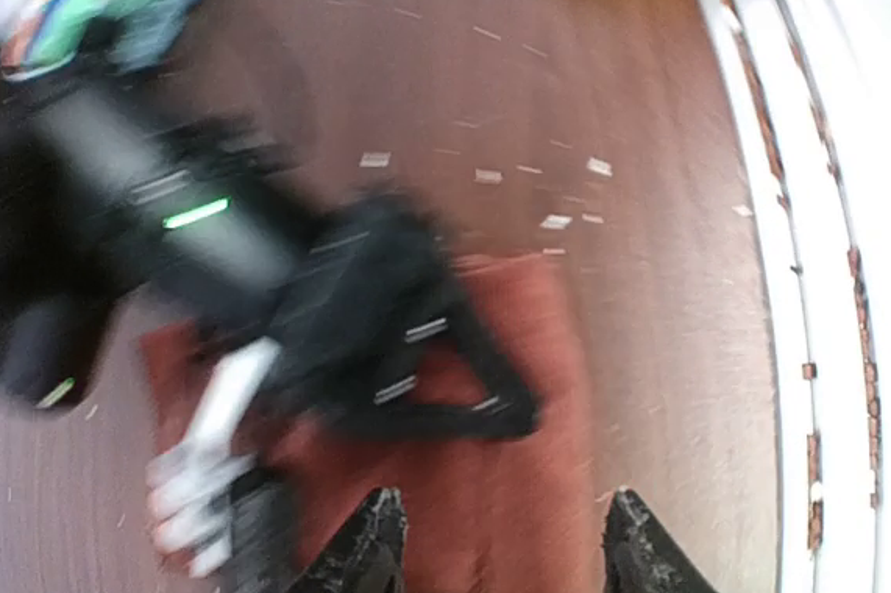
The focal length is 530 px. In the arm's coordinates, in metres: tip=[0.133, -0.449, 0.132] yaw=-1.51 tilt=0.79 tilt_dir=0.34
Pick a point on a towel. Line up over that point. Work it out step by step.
Towel: at (521, 472)
Spot straight below the gripper: (580, 465)
Gap right in the image ~ -0.025 m
Gap up in the image ~ -0.002 m
Image right, in the arm's axes = (cos(yaw), sin(yaw)) = (cos(-1.51), sin(-1.51)) = (0.061, -0.998)
Image up, in the arm's axes = (-sin(yaw), cos(yaw)) = (0.998, 0.061)
Move = gap right * image right + gap up * image up = -0.025 * (0.061, -0.998) + (-0.002) * (0.998, 0.061) = (-0.004, 0.025) m
Goal = tip + move = (0.133, -0.449) + (-0.004, 0.025) = (0.129, -0.424) m
Length of the move = sqrt((-0.004)**2 + 0.025**2) = 0.025 m
Lined up before the move (within 0.02 m)? 0.025 >= 0.02, so no
